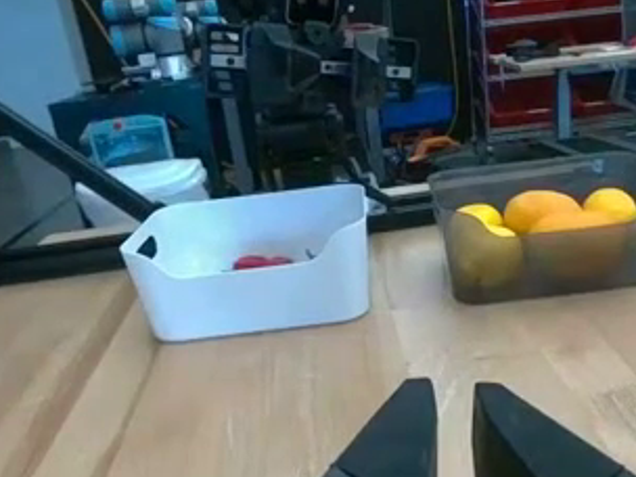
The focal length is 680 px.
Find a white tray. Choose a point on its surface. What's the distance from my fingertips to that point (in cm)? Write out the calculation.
Where the fingertips would meet: pixel (458, 412), depth ≈ 10.9 cm
White tray: pixel (206, 300), depth ≈ 53.1 cm
Forward = object depth - fingertip depth = 53.1 - 10.9 = 42.2 cm
Right of the fingertips ≈ -15.6 cm
Down from the fingertips ≈ -1.6 cm
Straight-line distance = √(forward² + right² + down²) = √(42.2² + (-15.6)² + (-1.6)²) = 45.0 cm
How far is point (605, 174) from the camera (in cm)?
63.8
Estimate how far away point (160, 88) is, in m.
2.318
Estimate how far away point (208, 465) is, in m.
0.397
